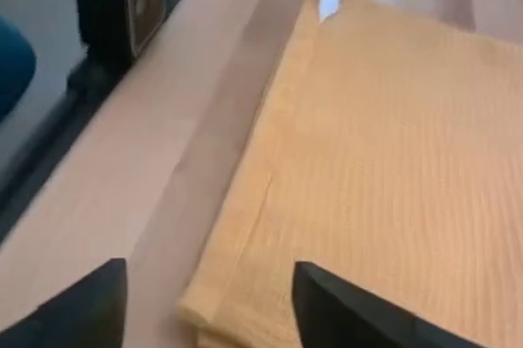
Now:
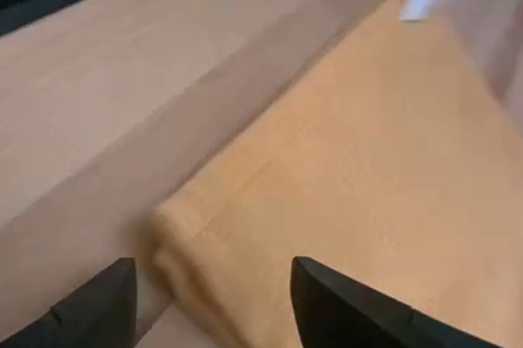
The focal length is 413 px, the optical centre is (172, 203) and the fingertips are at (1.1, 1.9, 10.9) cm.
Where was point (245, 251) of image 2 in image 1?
[269, 303]
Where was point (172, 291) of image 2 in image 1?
out of view
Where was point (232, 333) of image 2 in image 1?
out of view
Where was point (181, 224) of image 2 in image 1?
[208, 302]
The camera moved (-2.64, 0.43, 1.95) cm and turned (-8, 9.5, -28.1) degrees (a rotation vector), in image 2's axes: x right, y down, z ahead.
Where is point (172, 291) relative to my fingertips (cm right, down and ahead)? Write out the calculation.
Same point in image 1: out of view, so can't triangulate
Depth ~ 12.2 cm
Right of the camera = (x - centre x) * depth / focal length = (172 - 172) * 12.2 / 413 = 0.0 cm
Down from the camera = (y - centre y) * depth / focal length = (291 - 203) * 12.2 / 413 = 2.6 cm
Offset = (right, down, depth) - fingertips = (0.0, 2.6, 12.2) - (1.1, 1.9, 10.9) = (-1.1, 0.7, 1.3) cm
Is that point where the fingertips would close? maybe
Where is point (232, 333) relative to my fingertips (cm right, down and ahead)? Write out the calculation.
Same point in image 1: out of view, so can't triangulate
Depth ~ 12.5 cm
Right of the camera = (x - centre x) * depth / focal length = (232 - 172) * 12.5 / 413 = 1.8 cm
Down from the camera = (y - centre y) * depth / focal length = (333 - 203) * 12.5 / 413 = 3.9 cm
Offset = (right, down, depth) - fingertips = (1.8, 3.9, 12.5) - (1.1, 1.9, 10.9) = (0.7, 2.0, 1.6) cm
Is that point where the fingertips would close? no
